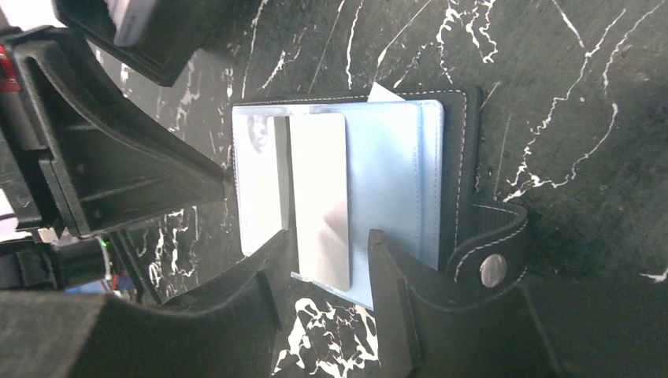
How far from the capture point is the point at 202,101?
25.3cm

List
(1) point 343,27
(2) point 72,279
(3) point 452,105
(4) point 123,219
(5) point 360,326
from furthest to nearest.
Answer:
(2) point 72,279 → (4) point 123,219 → (5) point 360,326 → (1) point 343,27 → (3) point 452,105

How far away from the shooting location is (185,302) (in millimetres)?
72

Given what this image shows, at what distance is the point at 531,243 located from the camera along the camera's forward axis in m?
0.116

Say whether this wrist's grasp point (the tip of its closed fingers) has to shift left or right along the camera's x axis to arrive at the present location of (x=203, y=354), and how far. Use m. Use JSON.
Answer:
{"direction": "left", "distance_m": 0.019}

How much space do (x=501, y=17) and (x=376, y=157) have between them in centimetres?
6.4

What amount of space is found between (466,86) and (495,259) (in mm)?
62

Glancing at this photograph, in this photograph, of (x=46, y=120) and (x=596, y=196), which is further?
(x=46, y=120)

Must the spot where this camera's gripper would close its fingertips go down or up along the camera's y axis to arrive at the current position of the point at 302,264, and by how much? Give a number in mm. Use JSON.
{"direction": "down", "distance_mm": 19}

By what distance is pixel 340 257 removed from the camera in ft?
0.534

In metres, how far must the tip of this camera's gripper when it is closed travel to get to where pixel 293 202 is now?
0.040

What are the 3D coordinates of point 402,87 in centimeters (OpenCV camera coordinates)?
(2.8, -4.3, 14.0)

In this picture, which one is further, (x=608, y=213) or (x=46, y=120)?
(x=46, y=120)

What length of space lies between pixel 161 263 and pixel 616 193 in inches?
15.50

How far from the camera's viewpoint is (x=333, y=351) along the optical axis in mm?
196

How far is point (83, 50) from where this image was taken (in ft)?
0.610

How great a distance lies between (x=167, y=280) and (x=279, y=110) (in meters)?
0.280

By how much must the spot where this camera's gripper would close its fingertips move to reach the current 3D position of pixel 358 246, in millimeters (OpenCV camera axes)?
(13, 6, 5)

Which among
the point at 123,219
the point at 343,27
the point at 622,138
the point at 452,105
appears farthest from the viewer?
the point at 123,219

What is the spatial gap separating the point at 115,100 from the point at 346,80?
5.33 inches

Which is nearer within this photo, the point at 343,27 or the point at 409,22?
the point at 409,22

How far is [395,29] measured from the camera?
138 mm

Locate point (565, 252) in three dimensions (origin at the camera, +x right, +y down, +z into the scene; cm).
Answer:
(7.5, 1.9, 10.9)

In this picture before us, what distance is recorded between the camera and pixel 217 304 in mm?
68

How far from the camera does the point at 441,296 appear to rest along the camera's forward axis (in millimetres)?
74

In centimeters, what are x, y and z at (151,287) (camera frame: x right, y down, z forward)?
(-22.0, 11.5, 40.8)

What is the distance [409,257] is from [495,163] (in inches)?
1.87
